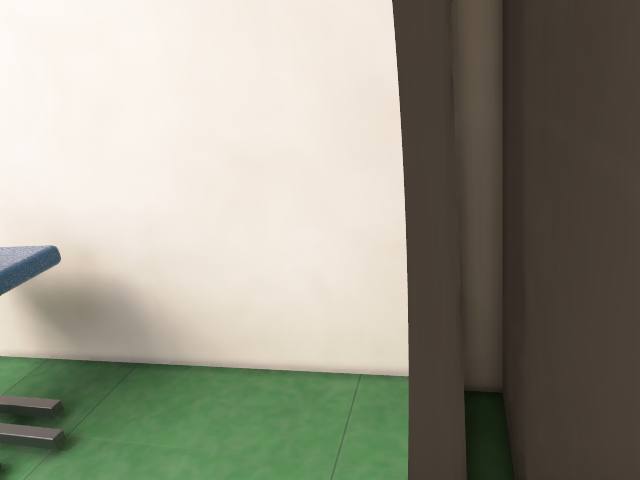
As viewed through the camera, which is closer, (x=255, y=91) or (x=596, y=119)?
(x=596, y=119)

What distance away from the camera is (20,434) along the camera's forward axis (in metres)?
1.296

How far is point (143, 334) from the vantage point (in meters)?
1.610

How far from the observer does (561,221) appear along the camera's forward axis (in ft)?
1.541

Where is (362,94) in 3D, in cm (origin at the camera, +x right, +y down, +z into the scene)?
(10.2, -35.0, 113.2)

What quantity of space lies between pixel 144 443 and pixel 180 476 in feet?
0.611

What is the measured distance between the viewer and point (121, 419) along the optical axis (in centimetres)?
139.1

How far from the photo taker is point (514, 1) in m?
0.766

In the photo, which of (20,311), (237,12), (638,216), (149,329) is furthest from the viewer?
(20,311)

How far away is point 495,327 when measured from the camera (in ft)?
3.984

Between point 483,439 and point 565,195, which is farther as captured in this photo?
point 483,439

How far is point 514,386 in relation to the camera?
96.5 centimetres

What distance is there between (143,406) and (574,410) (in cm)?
130.7

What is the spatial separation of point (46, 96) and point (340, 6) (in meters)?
0.891

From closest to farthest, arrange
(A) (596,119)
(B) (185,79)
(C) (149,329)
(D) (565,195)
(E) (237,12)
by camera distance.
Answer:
(A) (596,119) < (D) (565,195) < (E) (237,12) < (B) (185,79) < (C) (149,329)

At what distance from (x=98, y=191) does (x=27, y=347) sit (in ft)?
2.595

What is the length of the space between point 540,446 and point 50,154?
1.472 metres

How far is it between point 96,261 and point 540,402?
1379mm

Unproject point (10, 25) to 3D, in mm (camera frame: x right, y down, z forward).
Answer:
(-857, -594, 1303)

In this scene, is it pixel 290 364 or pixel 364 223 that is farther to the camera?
pixel 290 364

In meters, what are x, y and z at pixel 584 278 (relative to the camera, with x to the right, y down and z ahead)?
(0.219, 0.032, 0.389)

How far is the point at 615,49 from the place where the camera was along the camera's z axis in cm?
29.6

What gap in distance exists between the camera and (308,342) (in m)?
1.445
